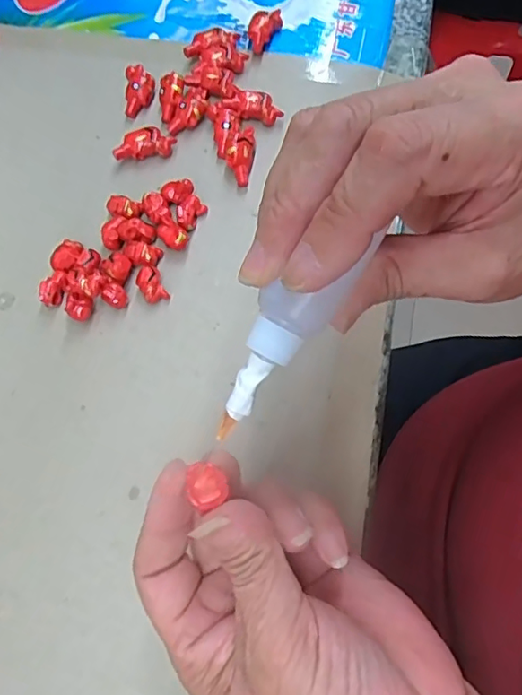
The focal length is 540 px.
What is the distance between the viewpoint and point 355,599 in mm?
201

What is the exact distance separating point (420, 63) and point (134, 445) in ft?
1.049

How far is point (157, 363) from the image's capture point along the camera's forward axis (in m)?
0.295

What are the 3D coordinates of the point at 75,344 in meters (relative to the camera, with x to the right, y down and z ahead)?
(-0.101, -0.002, 0.299)

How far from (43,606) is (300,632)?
145 millimetres

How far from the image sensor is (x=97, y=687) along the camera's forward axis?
0.804ft

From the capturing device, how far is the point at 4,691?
0.815 ft

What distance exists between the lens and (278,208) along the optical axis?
156mm

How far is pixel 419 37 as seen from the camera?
378 mm

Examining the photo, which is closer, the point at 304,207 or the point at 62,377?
the point at 304,207

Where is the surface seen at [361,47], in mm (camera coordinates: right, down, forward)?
(69, -206, 365)

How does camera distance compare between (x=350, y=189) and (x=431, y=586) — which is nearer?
(x=350, y=189)

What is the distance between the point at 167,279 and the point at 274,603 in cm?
19.1

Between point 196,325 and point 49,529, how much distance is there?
0.125 meters

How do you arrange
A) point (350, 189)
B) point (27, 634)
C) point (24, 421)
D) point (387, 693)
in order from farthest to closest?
point (24, 421), point (27, 634), point (387, 693), point (350, 189)

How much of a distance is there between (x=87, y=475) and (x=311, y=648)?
149 millimetres

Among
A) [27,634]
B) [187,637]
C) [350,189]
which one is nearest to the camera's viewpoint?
[350,189]

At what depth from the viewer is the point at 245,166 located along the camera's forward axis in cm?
32.4

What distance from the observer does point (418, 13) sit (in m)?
0.386

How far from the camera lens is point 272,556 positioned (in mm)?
183

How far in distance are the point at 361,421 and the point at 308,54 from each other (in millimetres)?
251

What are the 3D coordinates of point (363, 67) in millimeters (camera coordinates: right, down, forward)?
(69, -189, 360)

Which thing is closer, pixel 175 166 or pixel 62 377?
pixel 62 377
